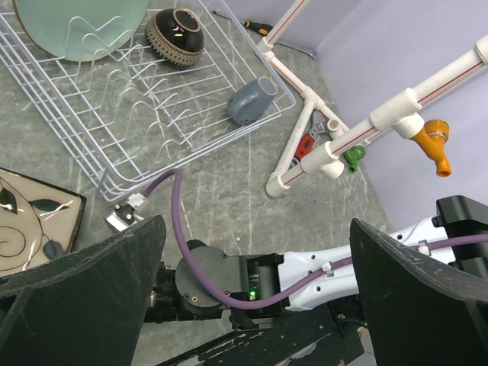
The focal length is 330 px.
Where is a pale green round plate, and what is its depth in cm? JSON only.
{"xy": [77, 23], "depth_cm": 46.3}
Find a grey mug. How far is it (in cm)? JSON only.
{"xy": [251, 101], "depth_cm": 60.7}
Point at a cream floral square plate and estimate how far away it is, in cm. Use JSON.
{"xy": [1, 222], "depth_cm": 34.6}
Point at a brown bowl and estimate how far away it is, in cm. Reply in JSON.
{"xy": [174, 34], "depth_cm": 58.4}
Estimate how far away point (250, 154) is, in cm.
67.7
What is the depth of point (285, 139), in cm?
77.5
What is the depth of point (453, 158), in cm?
80.4
